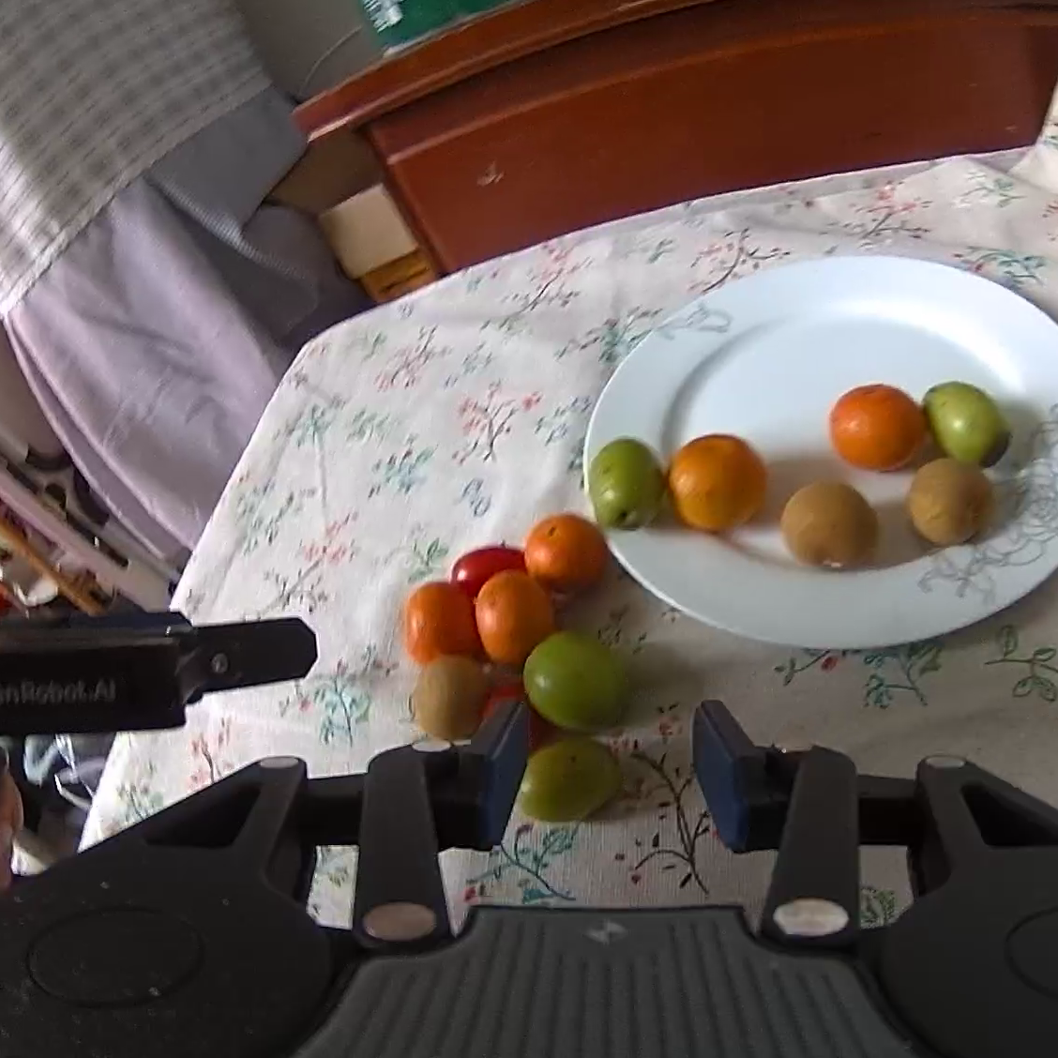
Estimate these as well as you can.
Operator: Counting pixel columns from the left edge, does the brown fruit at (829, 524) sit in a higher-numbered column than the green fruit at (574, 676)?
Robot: yes
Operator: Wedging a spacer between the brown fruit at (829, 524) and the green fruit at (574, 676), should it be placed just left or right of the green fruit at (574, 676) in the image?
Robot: right
